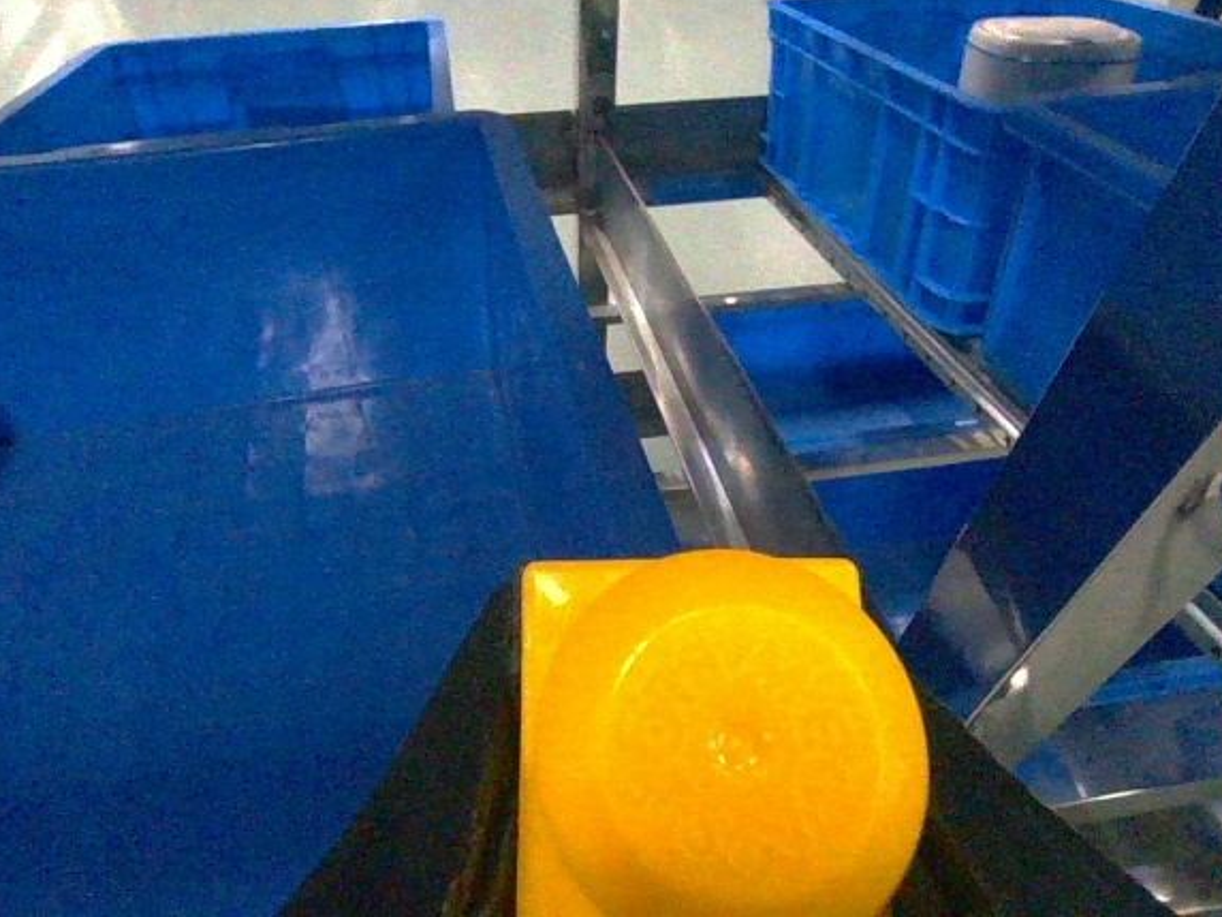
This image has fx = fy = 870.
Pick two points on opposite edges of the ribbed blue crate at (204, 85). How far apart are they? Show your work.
Real size ≈ 33.9 cm
Edge pixels: (6, 107), (447, 59)
Size in the image = sqrt((447 - 6)^2 + (107 - 59)^2) = 444 px
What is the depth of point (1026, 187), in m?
0.512
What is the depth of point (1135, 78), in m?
0.789
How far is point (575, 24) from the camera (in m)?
0.832
